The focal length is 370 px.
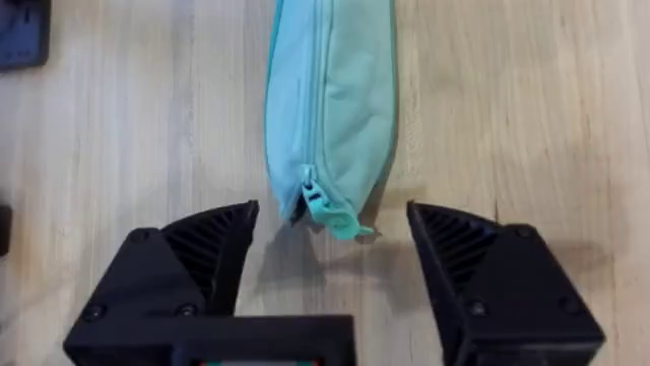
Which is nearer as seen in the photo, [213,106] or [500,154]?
[500,154]

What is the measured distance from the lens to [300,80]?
0.20 metres

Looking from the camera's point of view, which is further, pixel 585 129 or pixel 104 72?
pixel 104 72

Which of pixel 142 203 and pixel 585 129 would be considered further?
pixel 142 203

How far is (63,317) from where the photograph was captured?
31.4cm

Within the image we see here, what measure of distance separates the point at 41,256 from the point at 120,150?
118 mm

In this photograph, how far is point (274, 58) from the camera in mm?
232

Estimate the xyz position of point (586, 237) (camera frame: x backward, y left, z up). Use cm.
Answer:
(-23.6, -16.4, -3.8)

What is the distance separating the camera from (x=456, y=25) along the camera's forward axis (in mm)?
268

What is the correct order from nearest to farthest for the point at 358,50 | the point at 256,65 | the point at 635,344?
the point at 358,50 → the point at 635,344 → the point at 256,65

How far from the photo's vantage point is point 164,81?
31.7cm

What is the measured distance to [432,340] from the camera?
0.25 m

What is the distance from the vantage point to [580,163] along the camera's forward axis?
0.24 metres

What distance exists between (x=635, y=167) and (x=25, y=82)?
0.50 m

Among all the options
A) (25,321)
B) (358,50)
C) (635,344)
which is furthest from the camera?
(25,321)

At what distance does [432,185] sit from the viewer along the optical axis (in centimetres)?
26.0

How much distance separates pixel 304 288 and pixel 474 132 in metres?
0.16

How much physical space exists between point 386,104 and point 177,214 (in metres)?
0.19

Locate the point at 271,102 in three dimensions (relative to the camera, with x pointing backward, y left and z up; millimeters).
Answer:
(-224, 35, 45)

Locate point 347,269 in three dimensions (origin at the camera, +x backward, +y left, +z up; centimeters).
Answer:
(-26.7, -1.3, -6.6)

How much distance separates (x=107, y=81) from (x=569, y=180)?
375 millimetres

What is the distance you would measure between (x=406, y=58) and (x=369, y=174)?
0.11m

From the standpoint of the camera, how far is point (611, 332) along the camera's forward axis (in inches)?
8.97
